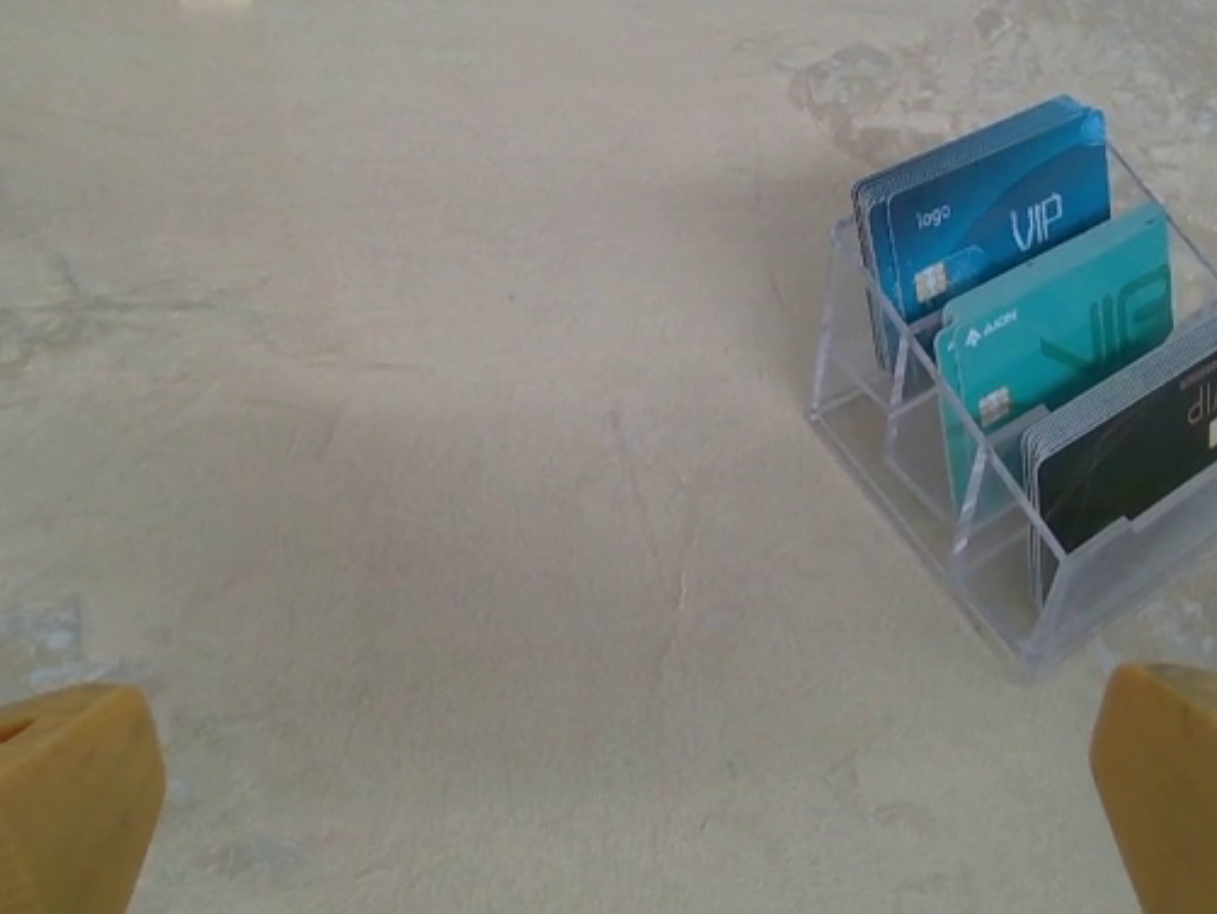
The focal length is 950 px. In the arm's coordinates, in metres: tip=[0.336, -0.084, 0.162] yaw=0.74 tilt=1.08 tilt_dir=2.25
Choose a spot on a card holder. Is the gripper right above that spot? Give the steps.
Card holder: pixel (1099, 570)
Spot straight below the gripper: (536, 897)
Error right in the picture ≈ 0.136 m
Error up in the picture ≈ 0.070 m
Picture right, in the arm's axes = (cos(yaw), sin(yaw)) = (cos(0.74), sin(0.74)) = (0.738, 0.674)
Picture up, in the arm's axes = (-sin(yaw), cos(yaw)) = (-0.674, 0.738)
Move = error right × picture right + error up × picture up = 0.136 × (0.738, 0.674) + 0.070 × (-0.674, 0.738) = (0.053, 0.143) m
Target = tip + move = (0.336, -0.084) + (0.053, 0.143) = (0.389, 0.059) m
Distance to move = √(0.053² + 0.143²) = 0.153 m
Lined up (within 0.02 m)? 0.153 ≥ 0.02, so no
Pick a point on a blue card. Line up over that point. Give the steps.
Blue card: pixel (983, 204)
Spot straight below the gripper: (536, 897)
Error right in the picture ≈ 0.110 m
Error up in the picture ≈ 0.160 m
Picture right, in the arm's axes = (cos(yaw), sin(yaw)) = (cos(0.74), sin(0.74)) = (0.738, 0.674)
Picture up, in the arm's axes = (-sin(yaw), cos(yaw)) = (-0.674, 0.738)
Move = error right × picture right + error up × picture up = 0.110 × (0.738, 0.674) + 0.160 × (-0.674, 0.738) = (-0.027, 0.192) m
Target = tip + move = (0.336, -0.084) + (-0.027, 0.192) = (0.309, 0.108) m
Distance to move = √((-0.027)² + 0.192²) = 0.194 m
Lined up to begin with (within 0.02 m)? 0.194 ≥ 0.02, so no
